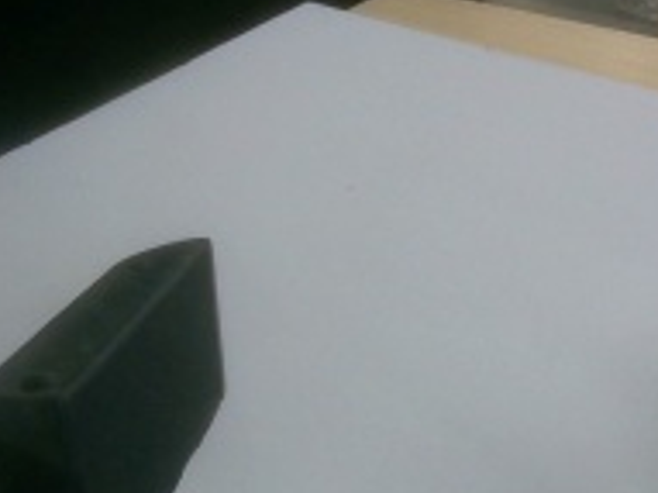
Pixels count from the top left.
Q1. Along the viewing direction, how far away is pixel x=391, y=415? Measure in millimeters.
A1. 278 mm

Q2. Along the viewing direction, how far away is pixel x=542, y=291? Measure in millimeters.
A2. 307 mm

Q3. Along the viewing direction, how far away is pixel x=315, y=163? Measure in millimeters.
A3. 429 mm

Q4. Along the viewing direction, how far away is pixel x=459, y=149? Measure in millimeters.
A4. 406 mm

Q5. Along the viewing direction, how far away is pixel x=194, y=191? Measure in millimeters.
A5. 433 mm

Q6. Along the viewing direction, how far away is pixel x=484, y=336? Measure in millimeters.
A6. 296 mm

